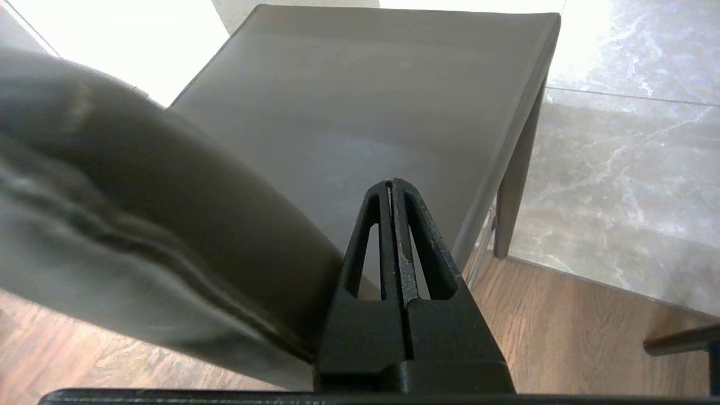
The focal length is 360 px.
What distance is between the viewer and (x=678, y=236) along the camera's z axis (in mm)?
796

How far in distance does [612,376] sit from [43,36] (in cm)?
192.2

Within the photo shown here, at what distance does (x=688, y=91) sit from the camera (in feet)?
3.35

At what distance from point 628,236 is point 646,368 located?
0.28 m

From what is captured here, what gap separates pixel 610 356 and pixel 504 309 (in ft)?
0.67

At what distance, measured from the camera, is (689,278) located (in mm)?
741

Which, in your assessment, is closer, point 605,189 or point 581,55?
point 605,189

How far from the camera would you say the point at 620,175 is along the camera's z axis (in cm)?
91.2

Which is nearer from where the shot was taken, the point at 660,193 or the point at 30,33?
the point at 660,193

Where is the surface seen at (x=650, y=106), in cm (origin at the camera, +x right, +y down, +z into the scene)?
(80.5, -27.1, 101.9)

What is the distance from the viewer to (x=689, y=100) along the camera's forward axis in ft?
3.29

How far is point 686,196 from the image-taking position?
84.5 centimetres

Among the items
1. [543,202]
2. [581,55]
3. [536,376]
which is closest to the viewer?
[536,376]

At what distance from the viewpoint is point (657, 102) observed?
40.25 inches

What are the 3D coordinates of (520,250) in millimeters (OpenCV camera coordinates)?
(362, 114, 849)

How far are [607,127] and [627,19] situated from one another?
0.55m

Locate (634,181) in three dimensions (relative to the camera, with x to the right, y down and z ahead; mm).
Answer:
(666, -50, 894)

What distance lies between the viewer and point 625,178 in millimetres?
905

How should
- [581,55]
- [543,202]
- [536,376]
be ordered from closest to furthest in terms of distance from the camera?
[536,376] < [543,202] < [581,55]

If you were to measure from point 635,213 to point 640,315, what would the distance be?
25.1cm

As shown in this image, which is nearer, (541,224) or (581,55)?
(541,224)

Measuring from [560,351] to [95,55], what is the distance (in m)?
1.81

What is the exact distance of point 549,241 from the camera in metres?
0.85
